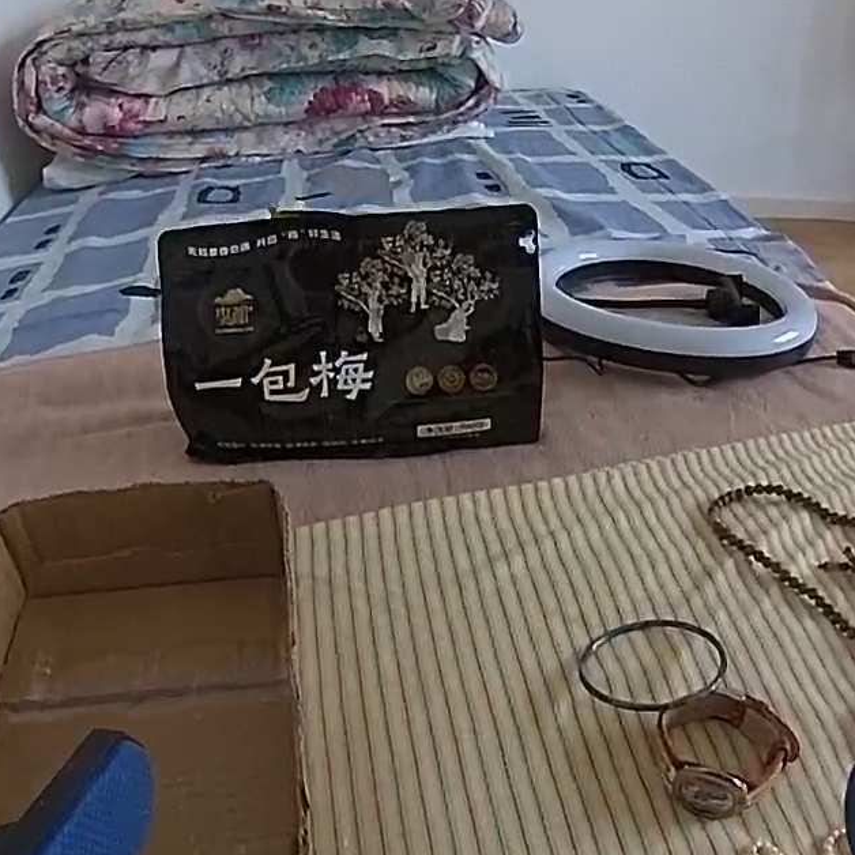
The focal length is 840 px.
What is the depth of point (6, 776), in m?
0.33
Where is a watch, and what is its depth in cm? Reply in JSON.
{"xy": [726, 757], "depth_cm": 35.5}
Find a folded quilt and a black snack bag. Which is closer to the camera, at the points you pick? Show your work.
Folded quilt: pixel (268, 42), depth: about 103.6 cm
Black snack bag: pixel (350, 349), depth: about 50.5 cm
Comparison: 50.5 < 103.6
Answer: black snack bag
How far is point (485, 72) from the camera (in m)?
1.13
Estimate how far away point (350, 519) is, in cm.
47.3
